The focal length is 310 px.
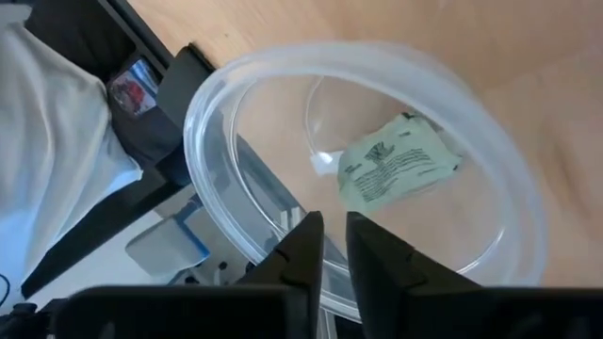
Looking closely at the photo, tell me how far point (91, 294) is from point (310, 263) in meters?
0.042

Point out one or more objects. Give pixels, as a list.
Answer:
- clear round bin [433,230]

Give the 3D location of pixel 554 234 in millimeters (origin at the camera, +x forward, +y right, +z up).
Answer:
(119, 100, -25)

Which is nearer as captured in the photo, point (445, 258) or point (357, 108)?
point (357, 108)

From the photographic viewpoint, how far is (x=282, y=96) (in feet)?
0.469

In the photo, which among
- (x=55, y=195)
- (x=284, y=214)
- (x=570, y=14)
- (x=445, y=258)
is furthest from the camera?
(x=55, y=195)

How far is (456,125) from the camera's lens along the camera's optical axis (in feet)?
0.197

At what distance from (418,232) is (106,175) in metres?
0.547

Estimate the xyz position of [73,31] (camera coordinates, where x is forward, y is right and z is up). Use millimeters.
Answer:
(510, -389, 238)

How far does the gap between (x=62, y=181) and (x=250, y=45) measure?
1.590 ft

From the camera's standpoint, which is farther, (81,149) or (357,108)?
(81,149)

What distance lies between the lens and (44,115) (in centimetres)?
45.3

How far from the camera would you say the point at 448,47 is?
97 millimetres

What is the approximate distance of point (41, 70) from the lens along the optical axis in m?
0.471

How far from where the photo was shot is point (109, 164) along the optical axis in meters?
0.527

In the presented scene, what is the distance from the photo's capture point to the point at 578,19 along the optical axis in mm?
79

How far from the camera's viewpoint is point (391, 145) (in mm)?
122

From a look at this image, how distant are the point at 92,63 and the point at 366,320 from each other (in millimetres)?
629
